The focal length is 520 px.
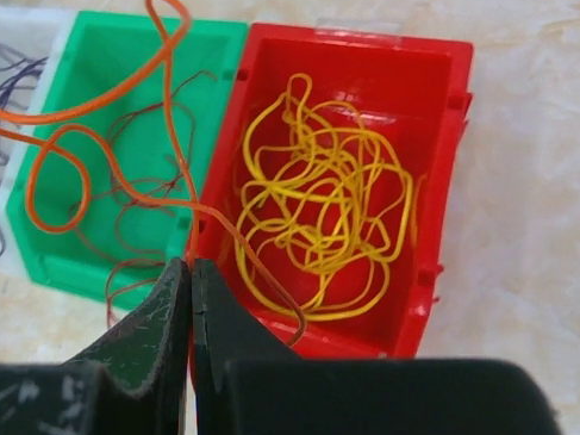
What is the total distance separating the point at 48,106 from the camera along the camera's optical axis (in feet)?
0.992

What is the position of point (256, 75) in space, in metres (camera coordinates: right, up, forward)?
(-0.019, 0.081, 0.291)

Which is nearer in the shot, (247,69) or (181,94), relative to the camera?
(247,69)

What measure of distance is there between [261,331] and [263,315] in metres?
0.201

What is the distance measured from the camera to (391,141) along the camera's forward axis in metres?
0.341

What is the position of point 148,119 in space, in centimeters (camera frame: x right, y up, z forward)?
(-10.6, 7.3, 37.3)

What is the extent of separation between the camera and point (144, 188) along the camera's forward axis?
1.179 feet

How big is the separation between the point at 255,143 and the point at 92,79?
12.8cm

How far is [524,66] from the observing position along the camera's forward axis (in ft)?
1.133

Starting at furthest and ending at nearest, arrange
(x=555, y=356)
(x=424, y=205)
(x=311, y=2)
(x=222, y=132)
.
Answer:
(x=311, y=2), (x=555, y=356), (x=222, y=132), (x=424, y=205)

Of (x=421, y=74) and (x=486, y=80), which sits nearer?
(x=421, y=74)

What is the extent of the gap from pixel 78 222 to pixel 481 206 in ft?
0.860

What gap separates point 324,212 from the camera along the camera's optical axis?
0.326m

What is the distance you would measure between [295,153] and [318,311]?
0.316 feet

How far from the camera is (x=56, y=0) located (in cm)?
42.4

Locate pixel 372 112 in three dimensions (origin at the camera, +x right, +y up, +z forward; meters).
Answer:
(0.052, 0.068, 0.343)

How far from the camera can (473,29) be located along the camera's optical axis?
0.356 metres

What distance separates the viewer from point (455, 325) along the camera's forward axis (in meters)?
0.314

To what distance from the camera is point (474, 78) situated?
0.348 meters

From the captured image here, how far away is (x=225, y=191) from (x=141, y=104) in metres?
0.143

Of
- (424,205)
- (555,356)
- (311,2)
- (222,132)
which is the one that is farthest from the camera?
(311,2)

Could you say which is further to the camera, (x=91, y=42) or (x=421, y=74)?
(x=91, y=42)
